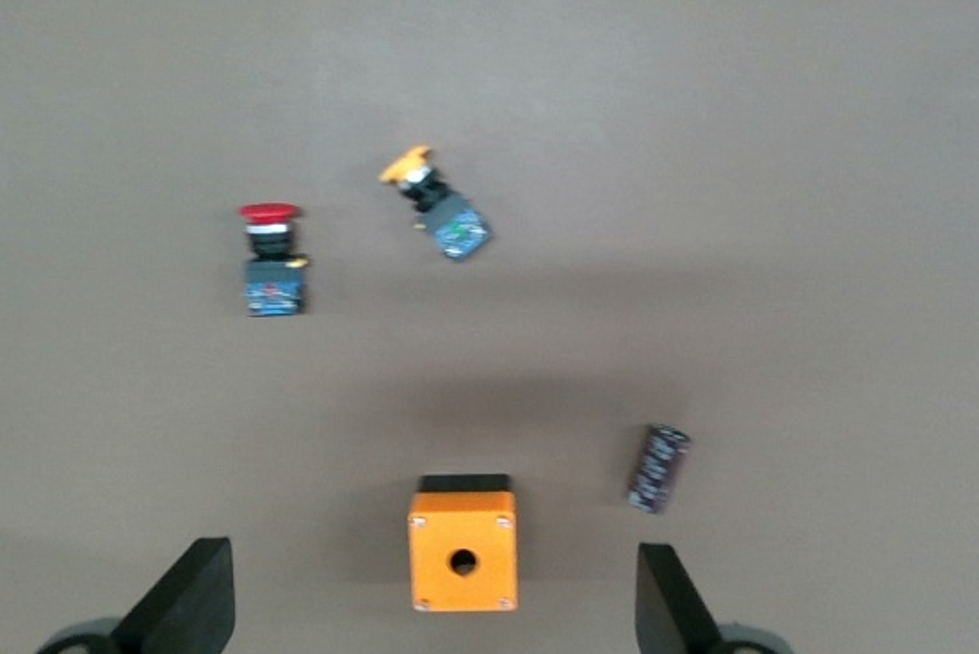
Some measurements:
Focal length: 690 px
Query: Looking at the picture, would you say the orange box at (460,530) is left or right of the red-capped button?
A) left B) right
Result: B
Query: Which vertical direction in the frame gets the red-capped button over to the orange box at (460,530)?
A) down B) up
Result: A
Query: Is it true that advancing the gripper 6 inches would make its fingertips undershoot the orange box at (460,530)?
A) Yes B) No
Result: A
